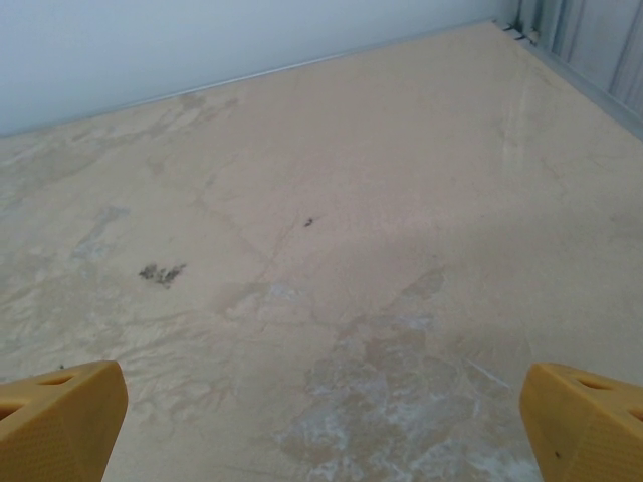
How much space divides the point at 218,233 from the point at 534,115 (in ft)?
0.808

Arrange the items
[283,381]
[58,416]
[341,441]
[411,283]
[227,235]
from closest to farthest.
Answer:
1. [58,416]
2. [341,441]
3. [283,381]
4. [411,283]
5. [227,235]

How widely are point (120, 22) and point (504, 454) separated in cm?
56.6

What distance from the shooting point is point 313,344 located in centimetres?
19.7

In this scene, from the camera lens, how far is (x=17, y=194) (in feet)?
1.179

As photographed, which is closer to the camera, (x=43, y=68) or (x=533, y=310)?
(x=533, y=310)

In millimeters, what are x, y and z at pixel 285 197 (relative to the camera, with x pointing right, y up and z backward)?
(-24, 29, -281)

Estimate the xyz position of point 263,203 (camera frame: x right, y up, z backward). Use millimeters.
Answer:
(-39, 25, -282)

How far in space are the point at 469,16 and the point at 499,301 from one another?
45.3 cm

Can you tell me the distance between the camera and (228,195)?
296 mm

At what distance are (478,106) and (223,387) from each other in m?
0.277

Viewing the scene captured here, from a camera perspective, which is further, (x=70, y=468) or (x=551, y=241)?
(x=551, y=241)

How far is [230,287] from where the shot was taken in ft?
0.763

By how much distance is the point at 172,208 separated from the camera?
29.8cm

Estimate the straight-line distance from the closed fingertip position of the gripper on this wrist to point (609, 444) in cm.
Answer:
5.6

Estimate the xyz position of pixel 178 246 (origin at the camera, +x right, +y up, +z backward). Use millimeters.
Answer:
(-95, -5, -267)

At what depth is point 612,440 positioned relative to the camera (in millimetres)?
66

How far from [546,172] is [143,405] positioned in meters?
0.267

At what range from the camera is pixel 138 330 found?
0.224 meters

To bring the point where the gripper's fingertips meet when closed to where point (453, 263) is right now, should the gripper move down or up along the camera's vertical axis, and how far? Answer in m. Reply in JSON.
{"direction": "up", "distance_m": 0.020}

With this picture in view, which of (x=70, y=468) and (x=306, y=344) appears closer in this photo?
(x=70, y=468)

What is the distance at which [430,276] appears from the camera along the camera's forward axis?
8.33 inches

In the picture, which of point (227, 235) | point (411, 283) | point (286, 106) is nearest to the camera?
point (411, 283)

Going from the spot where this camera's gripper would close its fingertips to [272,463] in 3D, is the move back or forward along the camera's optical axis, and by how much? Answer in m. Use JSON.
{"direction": "forward", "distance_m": 0.069}

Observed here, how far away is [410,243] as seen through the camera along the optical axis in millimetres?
230

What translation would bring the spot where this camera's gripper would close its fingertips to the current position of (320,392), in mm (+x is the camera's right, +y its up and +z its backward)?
(0, -36, -85)

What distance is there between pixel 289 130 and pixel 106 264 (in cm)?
18.1
